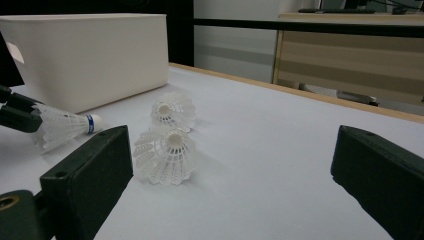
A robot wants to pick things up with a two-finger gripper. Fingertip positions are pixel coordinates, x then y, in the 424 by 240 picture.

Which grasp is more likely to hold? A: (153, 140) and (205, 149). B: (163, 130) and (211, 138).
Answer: A

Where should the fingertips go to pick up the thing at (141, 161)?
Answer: [[125, 158], [203, 147]]

